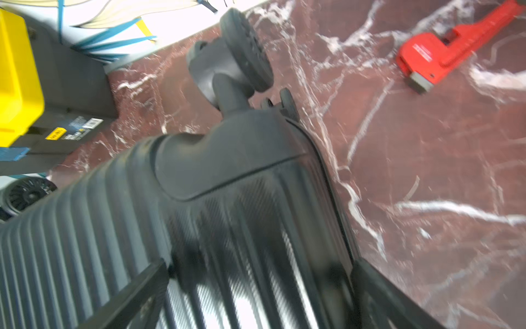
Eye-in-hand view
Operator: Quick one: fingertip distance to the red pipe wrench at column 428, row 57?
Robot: 29.1 centimetres
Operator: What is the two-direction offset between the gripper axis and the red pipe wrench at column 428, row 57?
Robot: 20.1 centimetres to the right, then 9.4 centimetres up
